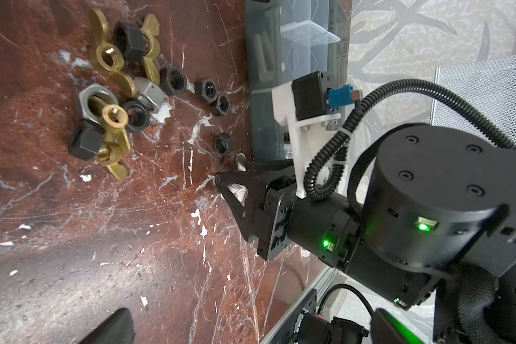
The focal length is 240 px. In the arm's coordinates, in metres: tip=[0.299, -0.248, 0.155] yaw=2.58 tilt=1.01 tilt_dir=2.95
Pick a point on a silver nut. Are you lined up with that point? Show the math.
Silver nut: pixel (151, 95)
Spot straight below the gripper: (95, 244)
Error right in the image ≈ 0.035 m
Error up in the image ≈ 0.101 m
Image right, in the arm's axes = (cos(yaw), sin(yaw)) = (cos(2.58), sin(2.58)) = (-0.846, 0.533)
Image up, in the arm's axes = (-sin(yaw), cos(yaw)) = (-0.533, -0.846)
Move = error right · image right + error up · image up = 0.035 · (-0.846, 0.533) + 0.101 · (-0.533, -0.846) = (-0.083, -0.067) m
New position = tip + move = (0.299, -0.248) + (-0.083, -0.067) = (0.216, -0.315) m
Distance to move = √((-0.083)² + (-0.067)²) = 0.107 m
Lined up (within 0.02 m)? 0.107 ≥ 0.02, so no
